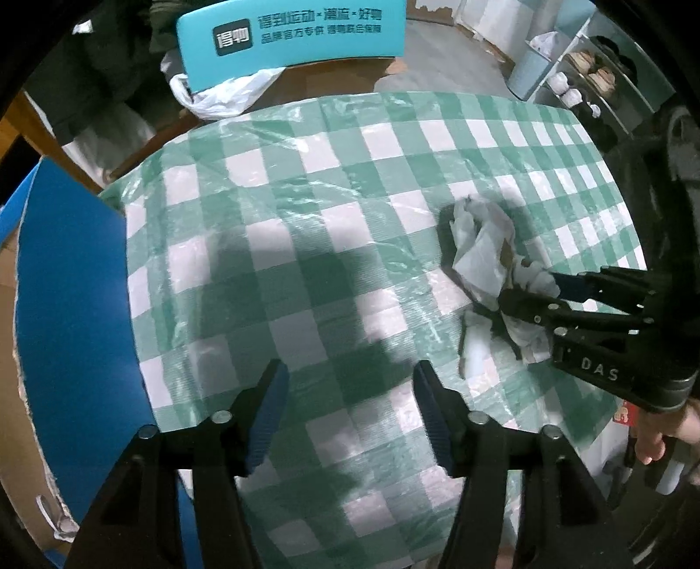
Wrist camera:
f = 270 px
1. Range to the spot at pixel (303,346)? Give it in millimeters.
I'd say 168 millimeters.
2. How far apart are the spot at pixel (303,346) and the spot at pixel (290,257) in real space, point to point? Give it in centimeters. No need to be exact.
6 centimeters
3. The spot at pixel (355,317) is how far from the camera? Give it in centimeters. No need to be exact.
The spot at pixel (355,317) sits about 18 centimeters away.
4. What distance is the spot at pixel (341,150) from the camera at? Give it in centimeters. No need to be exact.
I'd estimate 20 centimeters.
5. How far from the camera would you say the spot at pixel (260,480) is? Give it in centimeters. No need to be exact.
The depth is 14 centimeters.
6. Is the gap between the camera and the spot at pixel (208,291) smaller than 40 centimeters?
yes
